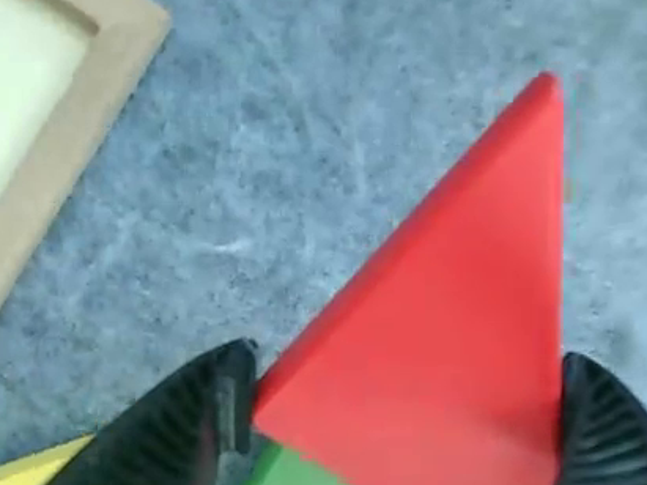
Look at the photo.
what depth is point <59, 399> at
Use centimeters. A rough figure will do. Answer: Around 17cm.
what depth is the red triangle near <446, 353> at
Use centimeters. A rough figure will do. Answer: Around 11cm.
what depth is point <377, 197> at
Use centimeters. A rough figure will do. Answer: Around 16cm.
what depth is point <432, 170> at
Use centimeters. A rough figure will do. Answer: Around 16cm.
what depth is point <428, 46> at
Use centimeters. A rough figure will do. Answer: Around 16cm.
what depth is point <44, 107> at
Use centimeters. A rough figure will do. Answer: Around 15cm.
